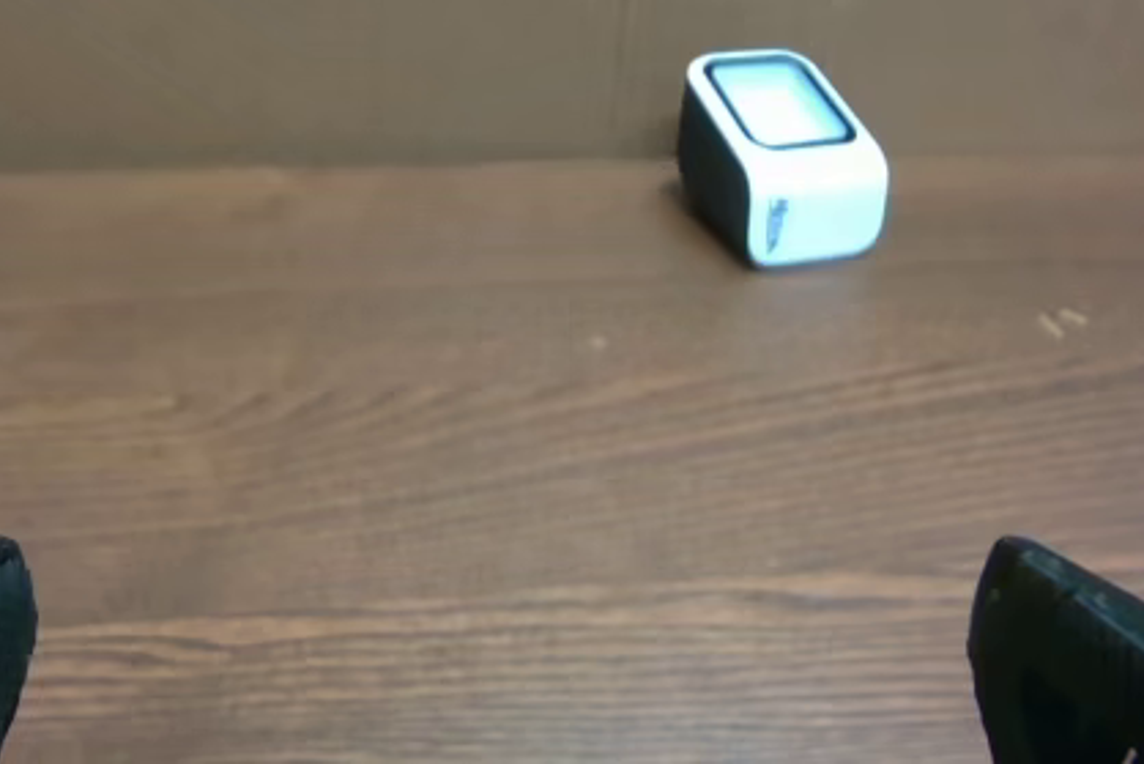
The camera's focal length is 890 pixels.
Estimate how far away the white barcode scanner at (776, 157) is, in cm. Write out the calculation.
Real size ≈ 11.4 cm
Opposite edges: (679, 165), (879, 149)
Size in the image = √((879 - 679)² + (165 - 149)²) = 201 px
Depth = focal length · real size / size in the image = 890 · 11.4 / 201 = 50.5 cm
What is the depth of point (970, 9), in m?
0.617
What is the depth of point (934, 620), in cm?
30.2
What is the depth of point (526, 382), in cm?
41.3
